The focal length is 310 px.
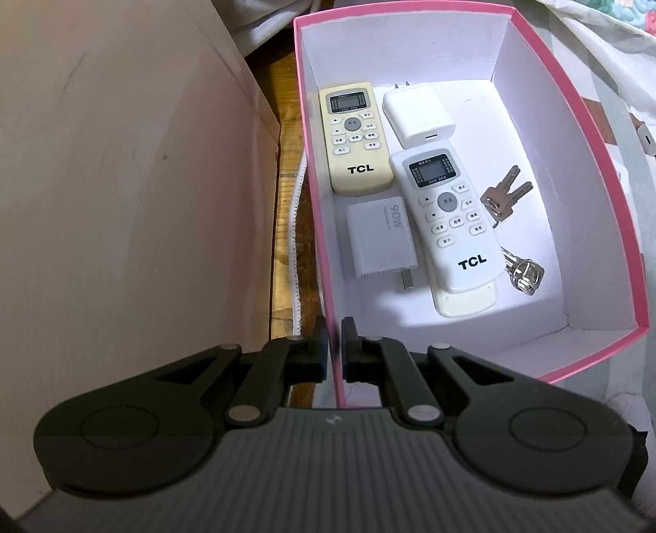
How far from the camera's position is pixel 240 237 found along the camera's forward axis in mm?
205

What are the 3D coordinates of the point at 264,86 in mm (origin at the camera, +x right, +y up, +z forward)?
(-74, 189, 300)

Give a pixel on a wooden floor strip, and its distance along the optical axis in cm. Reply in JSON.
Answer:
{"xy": [287, 205], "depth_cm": 27.2}

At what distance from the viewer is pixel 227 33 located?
0.543 feet

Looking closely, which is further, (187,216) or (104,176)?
(187,216)

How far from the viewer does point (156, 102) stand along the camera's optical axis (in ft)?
0.366

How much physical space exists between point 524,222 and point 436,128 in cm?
11.4

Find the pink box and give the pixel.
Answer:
(607,213)

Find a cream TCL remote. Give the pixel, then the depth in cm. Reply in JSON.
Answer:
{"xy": [357, 140], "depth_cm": 25.5}

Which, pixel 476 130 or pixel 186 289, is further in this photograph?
pixel 476 130

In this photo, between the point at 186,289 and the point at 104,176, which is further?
the point at 186,289

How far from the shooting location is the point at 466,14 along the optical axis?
0.182 metres

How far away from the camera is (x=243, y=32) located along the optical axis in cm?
24.9

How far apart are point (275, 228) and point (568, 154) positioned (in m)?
0.260

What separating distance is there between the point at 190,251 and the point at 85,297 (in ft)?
0.234

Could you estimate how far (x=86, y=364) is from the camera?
0.074 metres

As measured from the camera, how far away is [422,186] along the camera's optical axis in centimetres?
21.9

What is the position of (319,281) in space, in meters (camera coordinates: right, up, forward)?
(-0.009, -0.022, 0.250)

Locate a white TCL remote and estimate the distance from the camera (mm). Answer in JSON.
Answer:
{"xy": [455, 217], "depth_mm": 210}

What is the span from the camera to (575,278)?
194 millimetres

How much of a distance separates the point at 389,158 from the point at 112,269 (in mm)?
210

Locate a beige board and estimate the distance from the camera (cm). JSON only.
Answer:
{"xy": [123, 205], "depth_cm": 9.8}
